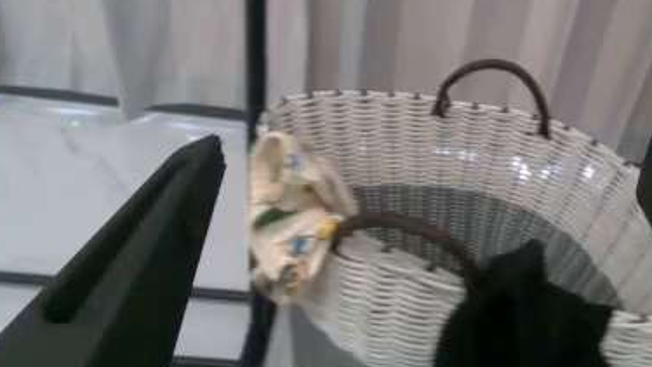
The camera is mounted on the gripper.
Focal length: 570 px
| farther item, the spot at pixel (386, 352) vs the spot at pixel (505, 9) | The spot at pixel (505, 9) |
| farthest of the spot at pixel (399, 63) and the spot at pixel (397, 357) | The spot at pixel (399, 63) |
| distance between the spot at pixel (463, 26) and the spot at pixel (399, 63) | 0.18 metres |
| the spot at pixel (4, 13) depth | 1.44 metres |
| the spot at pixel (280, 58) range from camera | 1.39 metres |
